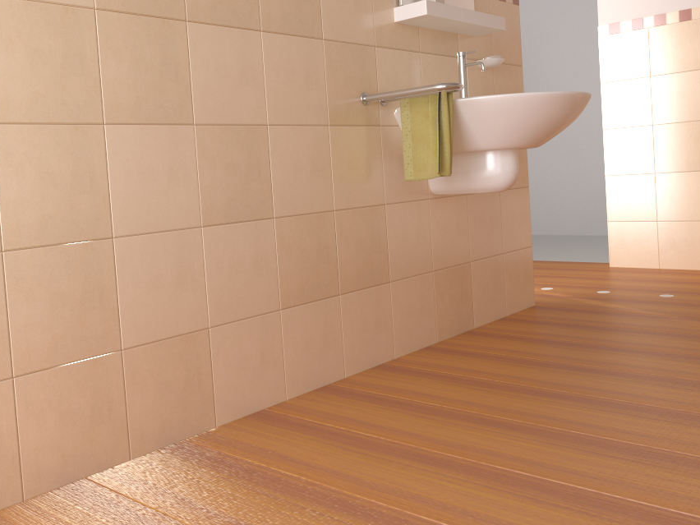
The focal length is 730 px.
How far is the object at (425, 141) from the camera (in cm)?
237.4
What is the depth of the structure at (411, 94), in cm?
233.1
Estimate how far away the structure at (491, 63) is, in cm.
294.5
